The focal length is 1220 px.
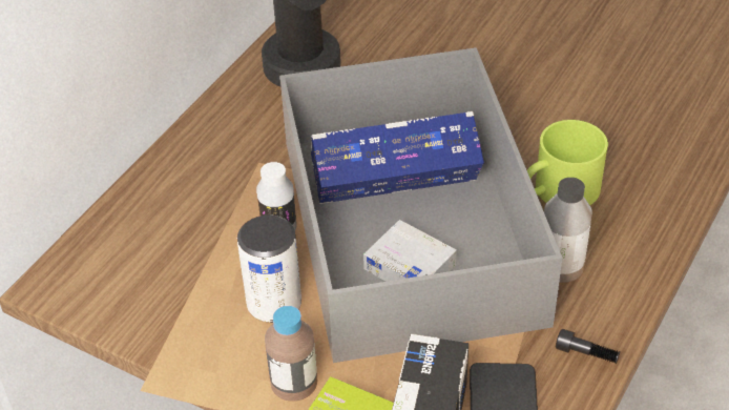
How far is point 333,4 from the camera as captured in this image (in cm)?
188.9

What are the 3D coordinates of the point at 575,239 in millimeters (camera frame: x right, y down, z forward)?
(244, 40, 1425)

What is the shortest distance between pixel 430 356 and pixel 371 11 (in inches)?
28.87

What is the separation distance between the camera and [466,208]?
5.134ft

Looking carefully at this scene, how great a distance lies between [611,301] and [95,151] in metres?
0.71

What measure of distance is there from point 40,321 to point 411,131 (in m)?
0.51

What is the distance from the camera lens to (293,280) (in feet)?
4.62

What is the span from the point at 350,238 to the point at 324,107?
0.643 feet

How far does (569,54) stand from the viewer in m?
1.79

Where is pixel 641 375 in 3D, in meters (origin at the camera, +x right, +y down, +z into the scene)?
(0.514, 0.317, 2.280)

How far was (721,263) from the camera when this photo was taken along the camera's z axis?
2472 mm

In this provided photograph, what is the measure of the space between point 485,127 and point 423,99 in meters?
0.10

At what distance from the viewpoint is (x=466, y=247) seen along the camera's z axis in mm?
1517

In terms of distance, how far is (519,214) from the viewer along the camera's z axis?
148.6 centimetres

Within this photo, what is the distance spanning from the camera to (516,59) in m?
1.78

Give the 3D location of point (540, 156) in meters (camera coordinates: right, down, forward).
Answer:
(0.221, -0.061, 1.545)

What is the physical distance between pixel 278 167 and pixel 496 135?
0.28m

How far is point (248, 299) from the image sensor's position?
1.43m
